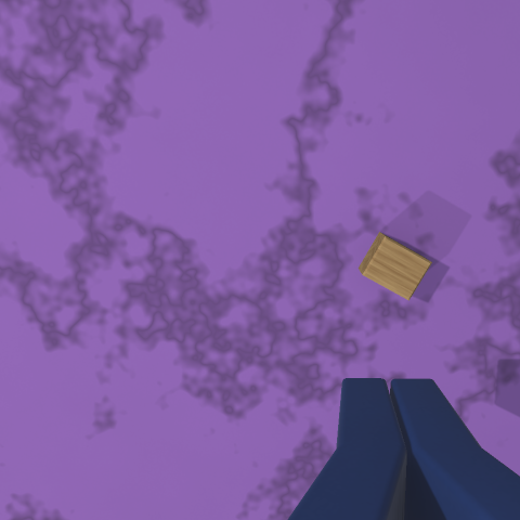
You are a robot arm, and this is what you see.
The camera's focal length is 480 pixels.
How far is the block near (394, 265) beyond where the jaws currently end, along the gripper axis, in m?
0.072
sideways + vertical offset from gripper axis to the block near (394, 265)
[m] Positive means left and down.
(-0.012, -0.020)
How far above or below the gripper's pointing line does the spot at (54, 55) sit in the in-hand camera, in m? Count down as positive.
-0.093
need to line the fingers up with the spot at (179, 401), which way, left or right?
left
What is the separation between the fingertips and the spot at (248, 347), in m?
0.095
Which way should I jog the tool to line it up with the spot at (54, 55), left or right?
left
